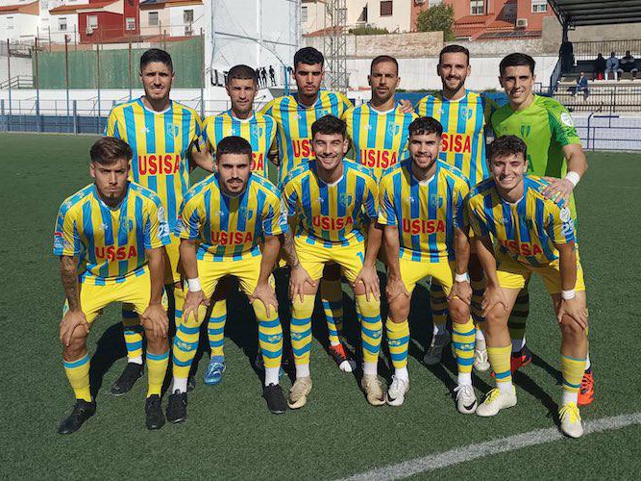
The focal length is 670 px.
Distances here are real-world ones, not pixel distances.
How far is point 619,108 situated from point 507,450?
2839cm

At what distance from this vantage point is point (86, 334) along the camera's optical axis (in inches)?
164

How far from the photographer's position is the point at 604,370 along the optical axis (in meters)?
4.84

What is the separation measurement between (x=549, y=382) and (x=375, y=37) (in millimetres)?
45300

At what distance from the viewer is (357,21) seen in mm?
58644

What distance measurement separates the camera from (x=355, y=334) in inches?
230

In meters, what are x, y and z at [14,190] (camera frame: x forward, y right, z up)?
(13.79, -6.25, 1.01)

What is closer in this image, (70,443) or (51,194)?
(70,443)

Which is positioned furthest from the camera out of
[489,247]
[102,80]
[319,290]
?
[102,80]

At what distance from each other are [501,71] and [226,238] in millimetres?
2333

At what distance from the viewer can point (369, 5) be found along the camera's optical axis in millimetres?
57692

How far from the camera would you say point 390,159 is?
5231 mm

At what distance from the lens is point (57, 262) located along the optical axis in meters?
8.12

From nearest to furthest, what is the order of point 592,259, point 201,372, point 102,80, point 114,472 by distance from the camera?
point 114,472, point 201,372, point 592,259, point 102,80

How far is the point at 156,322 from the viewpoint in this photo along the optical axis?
4207 millimetres

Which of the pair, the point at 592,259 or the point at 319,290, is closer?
the point at 319,290

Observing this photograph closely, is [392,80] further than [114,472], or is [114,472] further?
[392,80]

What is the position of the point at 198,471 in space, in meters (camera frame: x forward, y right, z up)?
(3.58, -0.65, -1.23)

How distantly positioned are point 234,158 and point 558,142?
2317 mm

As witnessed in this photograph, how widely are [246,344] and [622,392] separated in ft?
9.46

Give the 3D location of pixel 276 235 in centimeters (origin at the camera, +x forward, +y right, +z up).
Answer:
(445, -29, 4)

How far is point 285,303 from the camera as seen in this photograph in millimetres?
6635

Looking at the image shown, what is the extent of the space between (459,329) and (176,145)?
2546 millimetres
